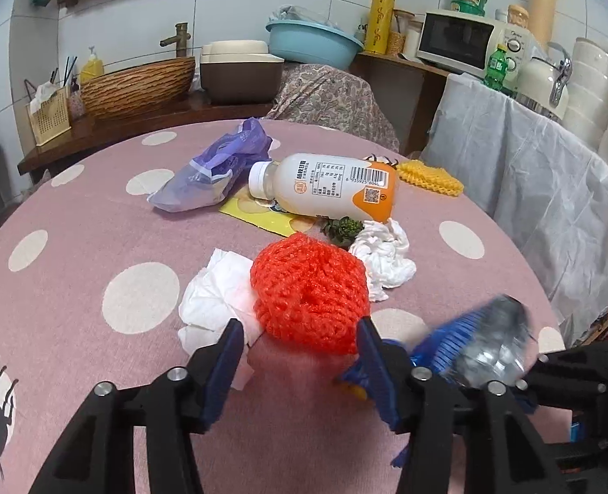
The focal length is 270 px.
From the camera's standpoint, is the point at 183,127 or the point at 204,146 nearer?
the point at 204,146

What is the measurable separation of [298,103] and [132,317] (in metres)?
0.709

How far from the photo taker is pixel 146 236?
0.741 feet

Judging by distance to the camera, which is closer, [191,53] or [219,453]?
[219,453]

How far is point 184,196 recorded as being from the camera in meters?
0.225

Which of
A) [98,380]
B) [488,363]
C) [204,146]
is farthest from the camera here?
[204,146]

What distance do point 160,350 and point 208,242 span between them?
0.111 metres

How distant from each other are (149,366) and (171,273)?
0.083 m

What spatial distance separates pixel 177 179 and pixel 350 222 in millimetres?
158

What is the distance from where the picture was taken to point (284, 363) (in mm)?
158

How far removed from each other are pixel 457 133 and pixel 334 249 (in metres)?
0.712

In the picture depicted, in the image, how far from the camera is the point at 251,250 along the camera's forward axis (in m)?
0.230

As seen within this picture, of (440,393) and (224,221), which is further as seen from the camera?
(224,221)

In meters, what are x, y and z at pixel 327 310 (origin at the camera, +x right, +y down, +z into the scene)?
(0.013, 0.034, 0.142)

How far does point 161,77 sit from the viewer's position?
52.1 centimetres

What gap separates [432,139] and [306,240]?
2.470 feet

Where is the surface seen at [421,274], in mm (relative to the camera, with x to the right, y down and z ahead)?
(111, 25, 234)

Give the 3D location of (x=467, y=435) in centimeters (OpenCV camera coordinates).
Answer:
(5.2, 5.9, 5.6)

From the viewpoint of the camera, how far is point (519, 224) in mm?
506

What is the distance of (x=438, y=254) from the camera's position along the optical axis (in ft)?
0.851

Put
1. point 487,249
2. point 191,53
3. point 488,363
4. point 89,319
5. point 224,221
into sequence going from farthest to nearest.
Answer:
point 191,53 → point 487,249 → point 224,221 → point 89,319 → point 488,363

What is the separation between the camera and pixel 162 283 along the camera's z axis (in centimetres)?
19.0

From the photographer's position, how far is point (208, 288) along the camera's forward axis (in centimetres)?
17.1
